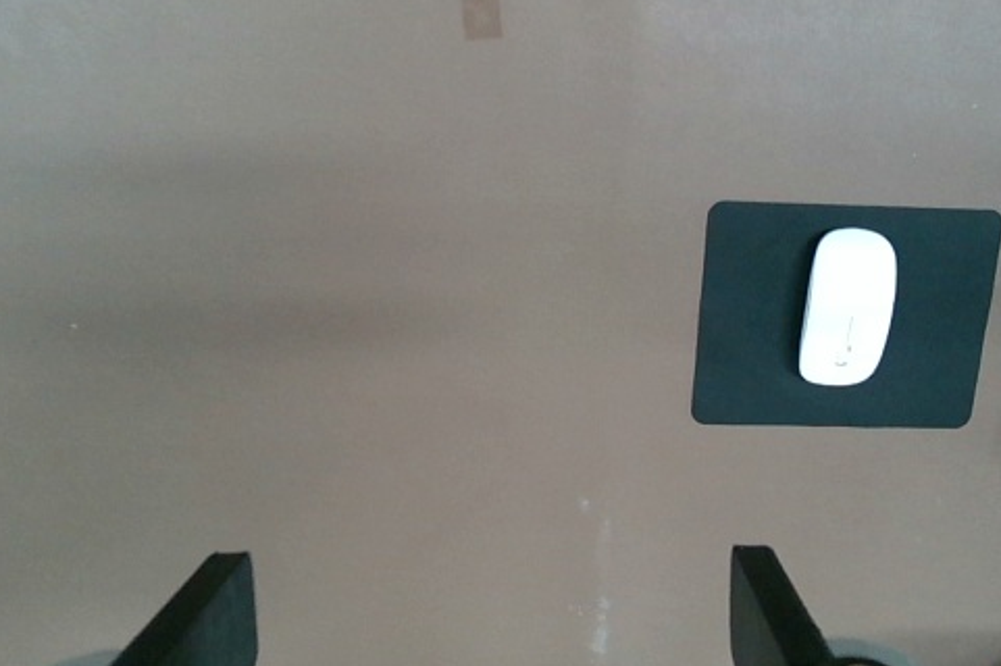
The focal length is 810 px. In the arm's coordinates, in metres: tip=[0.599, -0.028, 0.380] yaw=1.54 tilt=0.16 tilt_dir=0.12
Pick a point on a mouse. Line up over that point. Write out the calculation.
Mouse: pixel (854, 275)
Where the gripper would land: (517, 208)
Error right in the picture ≈ 0.228 m
Error up in the picture ≈ -0.049 m
Picture right, in the arm's axes = (cos(yaw), sin(yaw)) = (cos(1.54), sin(1.54)) = (0.031, 1.000)
Picture up, in the arm's axes = (-sin(yaw), cos(yaw)) = (-1.000, 0.031)
Move = error right × picture right + error up × picture up = 0.228 × (0.031, 1.000) + (-0.049) × (-1.000, 0.031) = (0.056, 0.226) m
Goal = tip + move = (0.599, -0.028) + (0.056, 0.226) = (0.655, 0.198) m
Length of the move = √(0.056² + 0.226²) = 0.233 m
Lined up before moving (within 0.02 m)? 0.233 ≥ 0.02, so no
